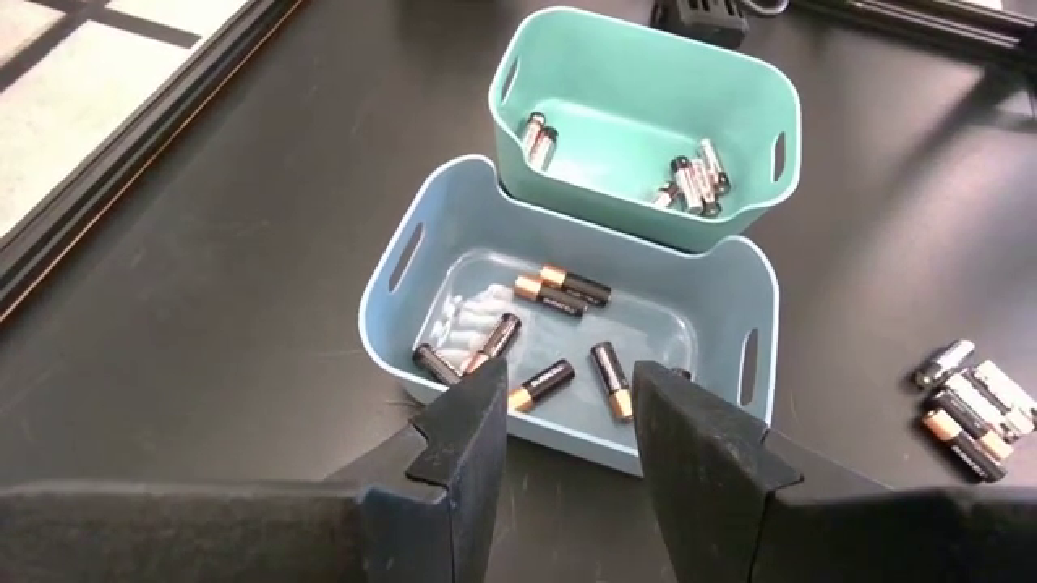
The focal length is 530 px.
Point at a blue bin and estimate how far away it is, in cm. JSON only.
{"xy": [692, 302], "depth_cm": 33.7}
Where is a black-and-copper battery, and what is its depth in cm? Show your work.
Position in the image: (603, 353)
Endpoints: (600, 344), (629, 420)
Size in the image = sqrt((629 - 600)**2 + (420 - 344)**2) = 81 px
Physical size ~ 4.8 cm
Distance from the camera = focal length * physical size / size in the image = 530 * 4.8 / 81 = 31.4 cm
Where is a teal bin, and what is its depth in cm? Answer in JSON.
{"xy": [639, 89], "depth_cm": 42.0}
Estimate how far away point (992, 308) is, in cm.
39.0
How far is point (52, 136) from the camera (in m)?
1.362
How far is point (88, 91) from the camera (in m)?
1.450
